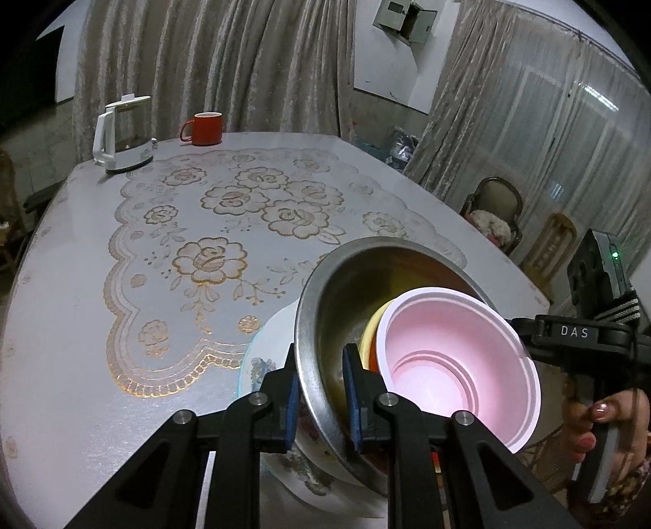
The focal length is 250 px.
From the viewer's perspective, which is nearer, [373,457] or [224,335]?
[373,457]

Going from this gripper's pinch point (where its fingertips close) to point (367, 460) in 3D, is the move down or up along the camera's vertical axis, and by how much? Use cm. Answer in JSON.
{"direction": "down", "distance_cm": 3.4}

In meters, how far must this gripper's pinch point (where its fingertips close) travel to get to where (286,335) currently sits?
0.064

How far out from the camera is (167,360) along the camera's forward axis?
7.07 inches

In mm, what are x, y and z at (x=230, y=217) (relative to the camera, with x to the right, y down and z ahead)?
(-136, -97, 340)

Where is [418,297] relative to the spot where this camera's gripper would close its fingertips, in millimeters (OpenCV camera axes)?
(60, -26, 17)

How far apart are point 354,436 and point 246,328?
17.6cm

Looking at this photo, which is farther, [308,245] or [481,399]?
[308,245]

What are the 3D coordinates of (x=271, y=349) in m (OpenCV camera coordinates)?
(-0.038, 0.048, 0.176)

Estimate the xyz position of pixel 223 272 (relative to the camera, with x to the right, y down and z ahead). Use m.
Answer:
(-0.113, -0.013, 0.265)

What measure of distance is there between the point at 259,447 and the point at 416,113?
3.160 metres

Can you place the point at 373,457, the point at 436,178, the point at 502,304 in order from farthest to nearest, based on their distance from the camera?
the point at 436,178, the point at 502,304, the point at 373,457

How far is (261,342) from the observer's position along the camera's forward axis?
6.91 inches

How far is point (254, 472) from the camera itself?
0.165 feet

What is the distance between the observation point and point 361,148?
2.044 metres

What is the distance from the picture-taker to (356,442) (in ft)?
0.217

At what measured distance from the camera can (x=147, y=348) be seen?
18.0cm

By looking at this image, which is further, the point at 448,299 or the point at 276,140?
the point at 276,140

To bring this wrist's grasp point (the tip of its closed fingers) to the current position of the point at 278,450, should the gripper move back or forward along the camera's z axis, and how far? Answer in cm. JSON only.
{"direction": "back", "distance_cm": 6.4}

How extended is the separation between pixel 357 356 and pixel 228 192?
38.9cm

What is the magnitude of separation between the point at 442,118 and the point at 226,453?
2750mm

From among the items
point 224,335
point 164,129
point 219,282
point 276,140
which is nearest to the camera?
point 224,335

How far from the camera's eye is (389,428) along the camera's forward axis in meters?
0.067

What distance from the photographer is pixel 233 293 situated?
25.0 cm

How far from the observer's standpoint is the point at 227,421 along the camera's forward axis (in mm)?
65

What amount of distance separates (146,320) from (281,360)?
0.476 ft

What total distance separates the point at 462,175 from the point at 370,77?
53.11 inches
